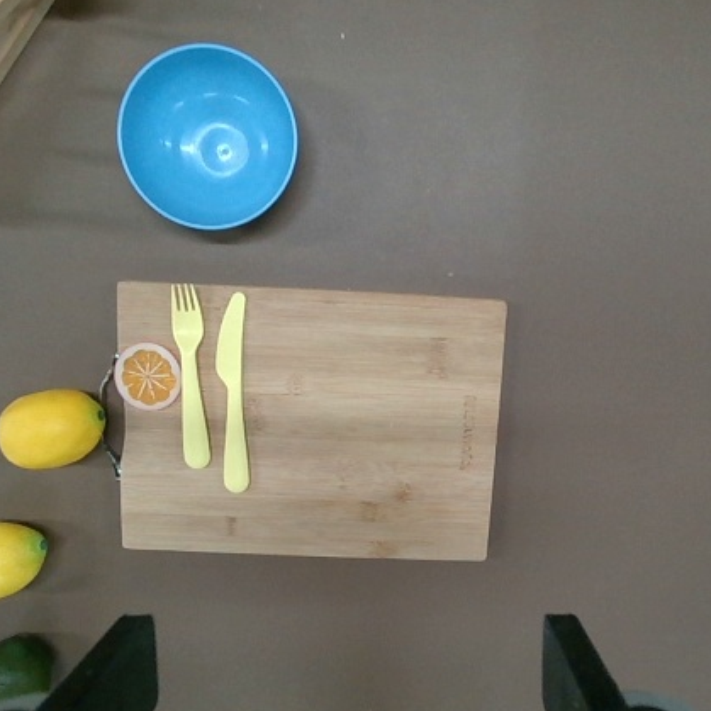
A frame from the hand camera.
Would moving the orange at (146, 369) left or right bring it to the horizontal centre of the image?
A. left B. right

B.

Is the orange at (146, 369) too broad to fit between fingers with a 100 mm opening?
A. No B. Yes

A.

